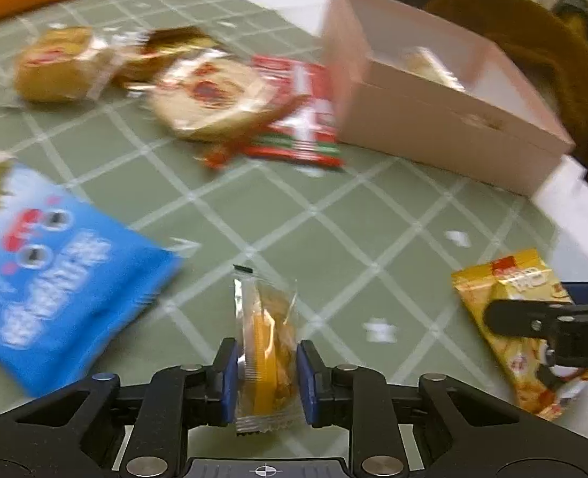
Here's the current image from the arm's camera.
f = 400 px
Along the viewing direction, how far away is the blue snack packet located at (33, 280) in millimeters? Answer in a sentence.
I'd estimate 144 millimeters.
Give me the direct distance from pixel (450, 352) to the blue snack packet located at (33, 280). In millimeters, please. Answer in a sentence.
I'd say 208 millimeters.
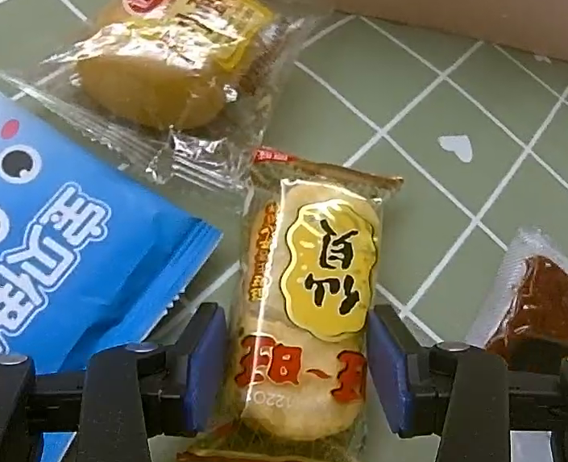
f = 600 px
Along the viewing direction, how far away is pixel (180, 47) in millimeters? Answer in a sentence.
I'd estimate 175 millimeters.
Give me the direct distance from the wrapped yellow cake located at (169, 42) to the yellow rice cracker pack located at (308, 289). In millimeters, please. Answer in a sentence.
I'd say 86 millimeters.
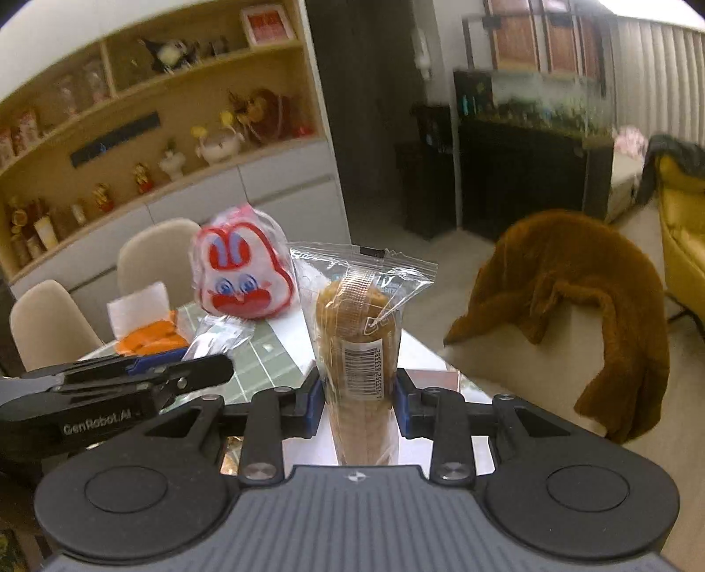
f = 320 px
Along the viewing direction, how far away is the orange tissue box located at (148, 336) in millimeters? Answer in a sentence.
I'd estimate 526 millimeters.
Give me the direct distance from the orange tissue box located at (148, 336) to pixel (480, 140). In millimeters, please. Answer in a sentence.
I'd say 2108 millimeters.
